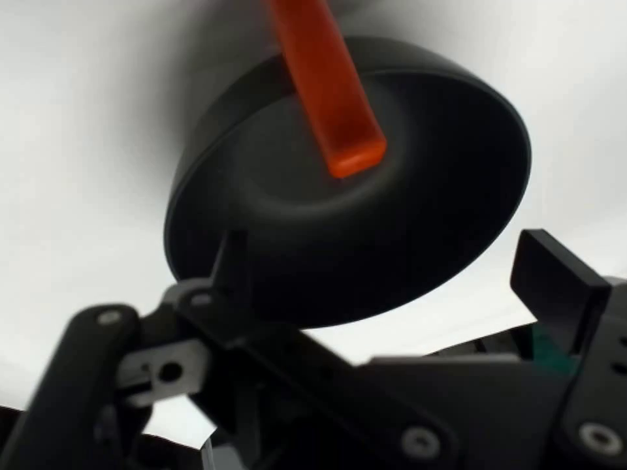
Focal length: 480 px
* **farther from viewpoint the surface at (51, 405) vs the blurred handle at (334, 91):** the blurred handle at (334, 91)
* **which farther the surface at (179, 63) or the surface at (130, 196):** the surface at (130, 196)
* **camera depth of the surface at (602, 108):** 11 in
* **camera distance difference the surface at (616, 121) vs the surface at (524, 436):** 9 in
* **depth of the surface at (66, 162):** 9 in
